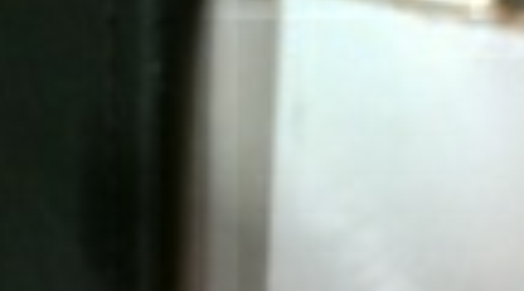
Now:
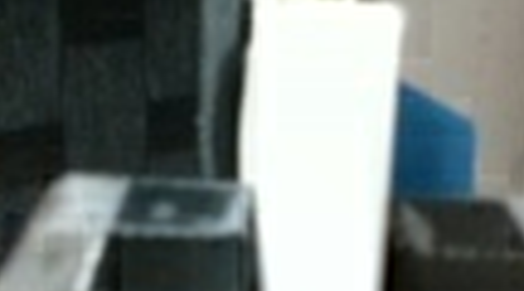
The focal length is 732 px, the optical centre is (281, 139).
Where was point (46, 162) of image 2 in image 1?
out of view
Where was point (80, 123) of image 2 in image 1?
out of view
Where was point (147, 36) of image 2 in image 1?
out of view
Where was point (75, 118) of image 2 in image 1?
out of view
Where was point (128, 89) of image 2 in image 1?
out of view
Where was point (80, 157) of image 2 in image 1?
out of view
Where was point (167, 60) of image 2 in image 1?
out of view
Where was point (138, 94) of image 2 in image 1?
out of view
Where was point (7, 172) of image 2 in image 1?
out of view
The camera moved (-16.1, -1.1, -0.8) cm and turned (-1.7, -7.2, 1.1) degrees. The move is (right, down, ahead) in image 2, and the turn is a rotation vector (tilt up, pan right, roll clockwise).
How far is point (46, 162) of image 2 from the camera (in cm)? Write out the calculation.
Match in image 1: out of view, so can't triangulate
Depth by eye ≈ 31.3 cm
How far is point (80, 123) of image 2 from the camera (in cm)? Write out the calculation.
Match in image 1: out of view, so can't triangulate
Depth by eye ≈ 31.2 cm
